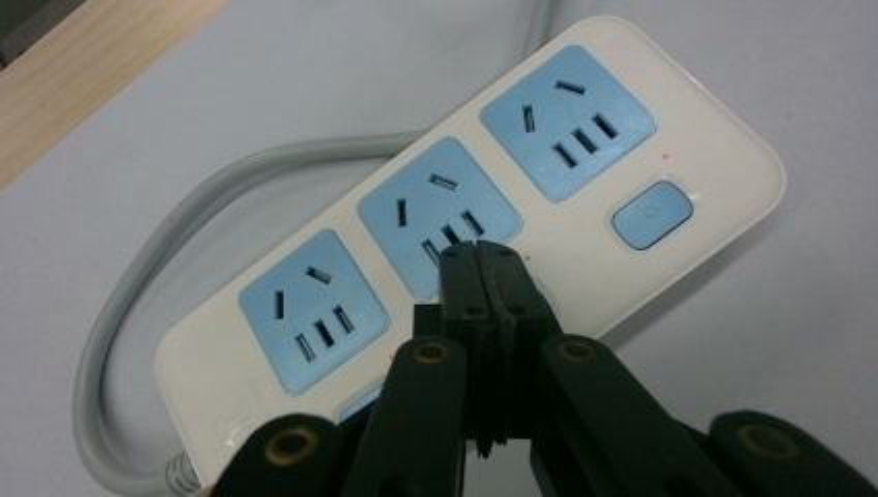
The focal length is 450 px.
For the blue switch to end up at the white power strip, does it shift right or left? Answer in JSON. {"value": "left"}
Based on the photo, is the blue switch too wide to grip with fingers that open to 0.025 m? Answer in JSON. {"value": false}
